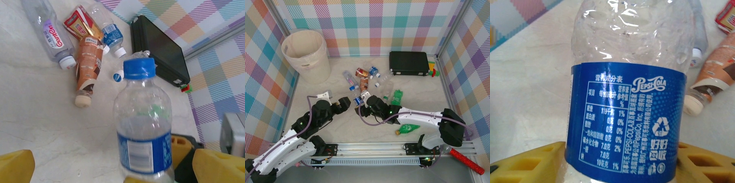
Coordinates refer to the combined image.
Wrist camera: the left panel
> Is the target, the red-and-gold packet seen at (79, 24), left or right of where the fingers are?
left
> how far do I still have to push forward to be even with the red-and-gold packet seen at (79, 24)
[meters] Leave out the unit.
0.349
